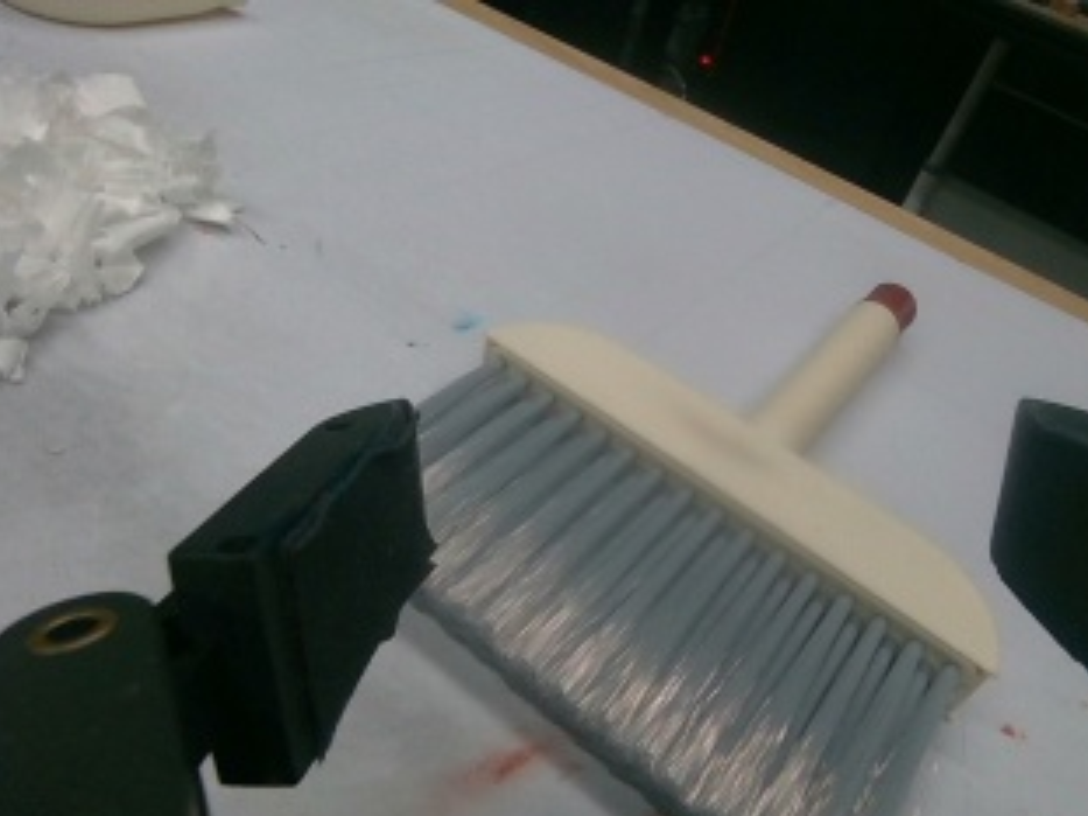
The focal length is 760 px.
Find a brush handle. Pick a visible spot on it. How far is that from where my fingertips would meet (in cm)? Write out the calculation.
Where the fingertips would meet: pixel (709, 464), depth ≈ 11.2 cm
Brush handle: pixel (823, 379), depth ≈ 27.2 cm
Forward = object depth - fingertip depth = 27.2 - 11.2 = 16.0 cm
Right of the fingertips ≈ 5.4 cm
Down from the fingertips ≈ -2.1 cm
Distance = sqrt(forward^2 + right^2 + down^2) = sqrt(16.0^2 + 5.4^2 + (-2.1)^2) = 17.0 cm
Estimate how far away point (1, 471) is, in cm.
17.0
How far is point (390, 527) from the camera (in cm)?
8.5
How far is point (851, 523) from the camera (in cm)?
20.1
